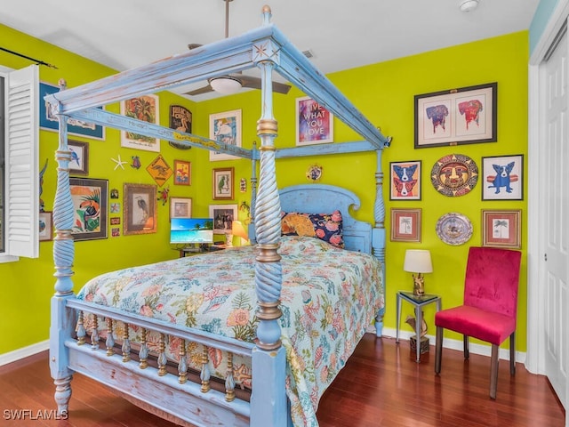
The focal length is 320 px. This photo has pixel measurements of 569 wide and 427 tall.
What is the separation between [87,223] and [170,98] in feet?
6.40

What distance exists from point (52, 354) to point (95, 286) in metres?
0.50

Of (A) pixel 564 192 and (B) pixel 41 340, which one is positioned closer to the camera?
(A) pixel 564 192

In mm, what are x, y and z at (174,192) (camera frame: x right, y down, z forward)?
(-1495, -285, 4418)

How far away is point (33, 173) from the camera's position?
2.65 m

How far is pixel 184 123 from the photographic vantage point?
4.48 meters

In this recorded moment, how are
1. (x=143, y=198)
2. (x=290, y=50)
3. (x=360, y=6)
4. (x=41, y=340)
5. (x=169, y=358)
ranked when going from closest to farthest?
(x=290, y=50) → (x=169, y=358) → (x=360, y=6) → (x=41, y=340) → (x=143, y=198)

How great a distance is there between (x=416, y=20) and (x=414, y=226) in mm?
1854

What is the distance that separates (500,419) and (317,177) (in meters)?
2.66

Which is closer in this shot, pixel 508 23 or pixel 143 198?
pixel 508 23

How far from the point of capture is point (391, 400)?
222cm

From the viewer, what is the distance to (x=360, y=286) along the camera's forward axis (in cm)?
260

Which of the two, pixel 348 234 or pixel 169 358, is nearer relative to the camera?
pixel 169 358

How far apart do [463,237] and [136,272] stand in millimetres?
2829

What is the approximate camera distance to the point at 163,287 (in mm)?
1850

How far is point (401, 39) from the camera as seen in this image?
302 centimetres

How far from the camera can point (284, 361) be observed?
136 centimetres

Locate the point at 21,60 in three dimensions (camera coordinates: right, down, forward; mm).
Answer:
(-2331, -1361, 2879)

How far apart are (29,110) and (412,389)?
12.2 feet

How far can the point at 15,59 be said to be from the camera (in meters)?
2.84

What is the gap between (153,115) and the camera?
405 centimetres

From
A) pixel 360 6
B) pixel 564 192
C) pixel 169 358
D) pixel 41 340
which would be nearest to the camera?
pixel 169 358

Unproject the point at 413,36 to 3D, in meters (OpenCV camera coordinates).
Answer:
(1.19, -1.62, 2.97)
